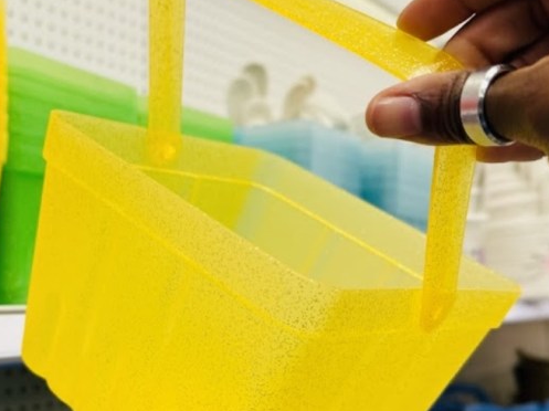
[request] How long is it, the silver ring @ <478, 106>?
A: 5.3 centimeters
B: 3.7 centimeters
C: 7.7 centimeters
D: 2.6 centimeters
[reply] D
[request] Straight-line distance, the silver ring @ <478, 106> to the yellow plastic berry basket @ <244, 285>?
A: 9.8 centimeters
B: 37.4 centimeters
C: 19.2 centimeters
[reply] A
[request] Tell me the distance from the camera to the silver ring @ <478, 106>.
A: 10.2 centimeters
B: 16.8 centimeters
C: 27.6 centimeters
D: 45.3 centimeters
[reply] D
